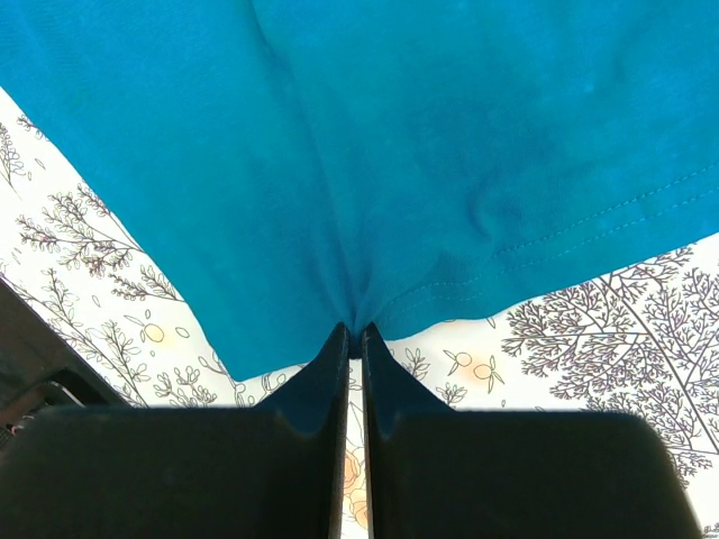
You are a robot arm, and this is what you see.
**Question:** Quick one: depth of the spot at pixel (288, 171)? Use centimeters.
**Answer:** 14.6 centimeters.

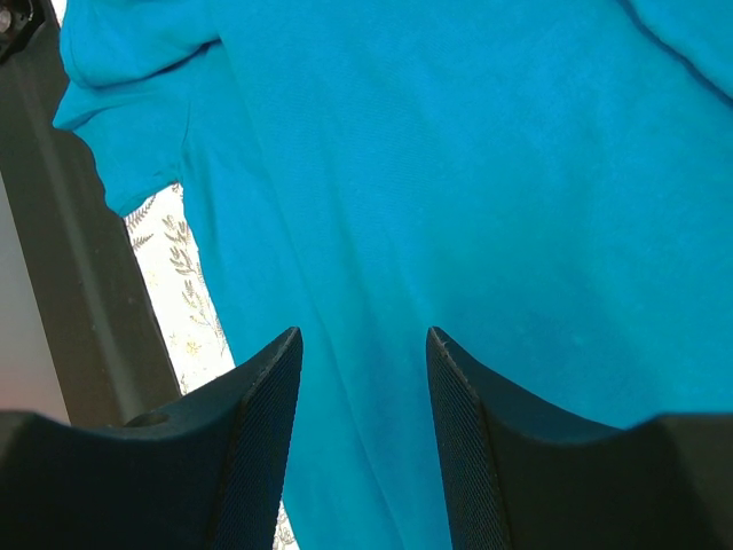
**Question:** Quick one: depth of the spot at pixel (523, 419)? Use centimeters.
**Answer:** 7.5 centimeters.

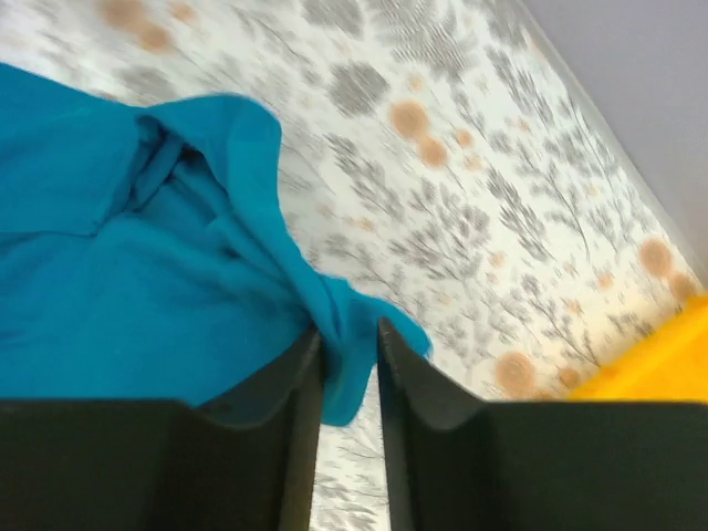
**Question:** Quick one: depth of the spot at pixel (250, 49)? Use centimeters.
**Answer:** 41.5 centimeters.

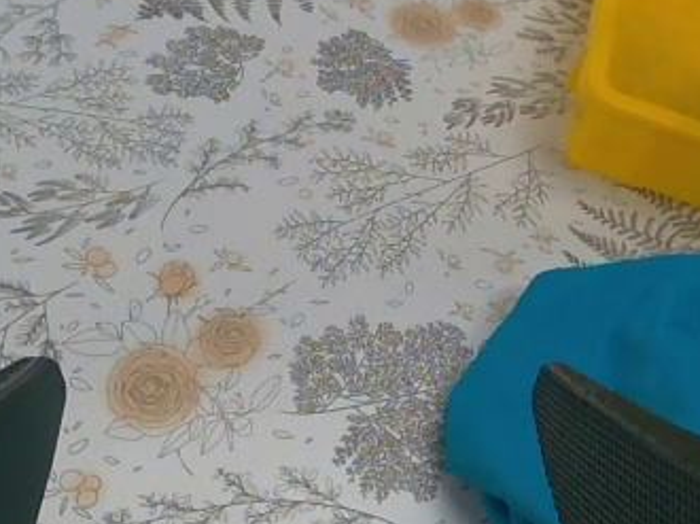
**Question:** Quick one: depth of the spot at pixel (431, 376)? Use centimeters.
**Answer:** 38.5 centimeters.

